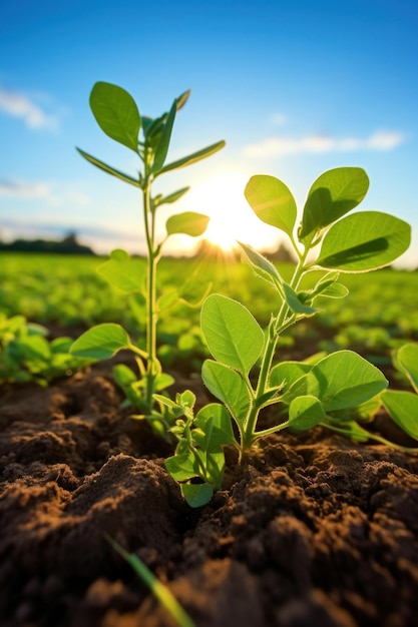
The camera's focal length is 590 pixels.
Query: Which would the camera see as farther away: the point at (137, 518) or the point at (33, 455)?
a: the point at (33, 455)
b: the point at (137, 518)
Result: a: the point at (33, 455)
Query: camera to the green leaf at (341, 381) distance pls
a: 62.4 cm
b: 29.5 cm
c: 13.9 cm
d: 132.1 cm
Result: b: 29.5 cm
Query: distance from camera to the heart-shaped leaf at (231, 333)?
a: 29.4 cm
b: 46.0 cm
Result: a: 29.4 cm
